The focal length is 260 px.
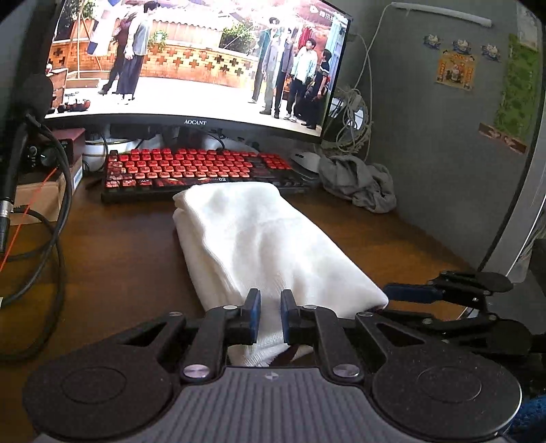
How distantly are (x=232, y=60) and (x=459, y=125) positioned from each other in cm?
47.4

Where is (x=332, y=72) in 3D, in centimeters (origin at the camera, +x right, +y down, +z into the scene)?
(13.6, -38.2, 48.3)

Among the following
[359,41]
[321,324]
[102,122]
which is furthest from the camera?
[359,41]

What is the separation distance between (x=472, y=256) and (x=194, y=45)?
66.2 cm

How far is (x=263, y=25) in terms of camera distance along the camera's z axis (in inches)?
13.99

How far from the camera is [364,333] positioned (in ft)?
0.274

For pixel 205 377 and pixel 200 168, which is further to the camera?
pixel 200 168

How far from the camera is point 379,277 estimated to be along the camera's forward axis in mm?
297

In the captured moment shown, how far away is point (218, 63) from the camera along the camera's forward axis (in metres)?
0.366

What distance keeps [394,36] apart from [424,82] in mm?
162

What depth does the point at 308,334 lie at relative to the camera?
99 millimetres

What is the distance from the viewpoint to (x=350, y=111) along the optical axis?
56.4 centimetres

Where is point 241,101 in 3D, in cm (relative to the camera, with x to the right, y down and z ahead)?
(-6.1, -26.0, 42.9)

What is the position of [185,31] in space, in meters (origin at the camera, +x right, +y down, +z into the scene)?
(-0.148, -0.350, 0.304)

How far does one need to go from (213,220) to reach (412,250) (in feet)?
1.138

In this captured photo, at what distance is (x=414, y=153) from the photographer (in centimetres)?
49.7

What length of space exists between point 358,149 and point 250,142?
275 mm

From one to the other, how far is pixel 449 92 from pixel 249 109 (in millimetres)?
440

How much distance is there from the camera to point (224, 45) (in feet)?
1.149

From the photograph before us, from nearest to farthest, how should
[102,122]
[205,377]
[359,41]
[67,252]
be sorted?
1. [205,377]
2. [67,252]
3. [102,122]
4. [359,41]

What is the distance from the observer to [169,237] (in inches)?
10.33

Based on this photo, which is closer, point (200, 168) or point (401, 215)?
point (200, 168)

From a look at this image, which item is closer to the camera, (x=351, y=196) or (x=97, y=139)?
(x=97, y=139)
